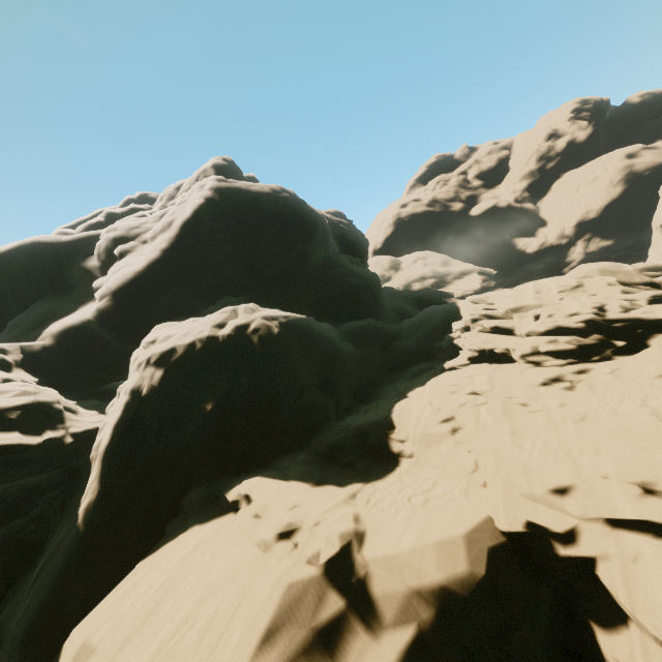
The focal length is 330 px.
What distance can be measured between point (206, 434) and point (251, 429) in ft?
5.57

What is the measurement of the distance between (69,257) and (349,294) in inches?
1073

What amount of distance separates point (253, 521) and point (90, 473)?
826cm

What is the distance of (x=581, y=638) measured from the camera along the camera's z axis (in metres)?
6.68

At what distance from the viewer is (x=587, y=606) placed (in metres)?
6.67

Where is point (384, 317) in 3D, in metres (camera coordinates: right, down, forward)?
(4.40, -1.15, 27.31)

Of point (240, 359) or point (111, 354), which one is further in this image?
point (111, 354)

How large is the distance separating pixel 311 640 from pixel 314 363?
472 inches

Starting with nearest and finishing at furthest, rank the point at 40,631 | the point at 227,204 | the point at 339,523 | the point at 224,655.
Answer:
the point at 224,655
the point at 339,523
the point at 40,631
the point at 227,204

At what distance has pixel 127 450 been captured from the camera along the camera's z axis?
12672 millimetres

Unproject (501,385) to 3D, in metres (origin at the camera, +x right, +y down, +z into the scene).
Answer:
(6.20, 1.98, 12.05)

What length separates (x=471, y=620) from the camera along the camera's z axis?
22.0ft

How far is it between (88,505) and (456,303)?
2049cm

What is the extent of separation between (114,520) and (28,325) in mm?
20931

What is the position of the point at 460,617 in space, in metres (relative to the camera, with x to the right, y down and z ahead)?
(2.63, 5.80, 6.71)

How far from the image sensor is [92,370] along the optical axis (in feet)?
66.1

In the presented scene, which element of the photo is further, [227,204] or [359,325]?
[227,204]

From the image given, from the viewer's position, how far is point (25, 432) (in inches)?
476

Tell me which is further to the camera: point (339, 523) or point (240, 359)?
point (240, 359)

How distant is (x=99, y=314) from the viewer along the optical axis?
20703 mm

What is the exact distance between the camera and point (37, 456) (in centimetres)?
1196

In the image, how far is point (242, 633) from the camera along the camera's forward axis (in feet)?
21.8

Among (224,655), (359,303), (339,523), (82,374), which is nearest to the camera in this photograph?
(224,655)
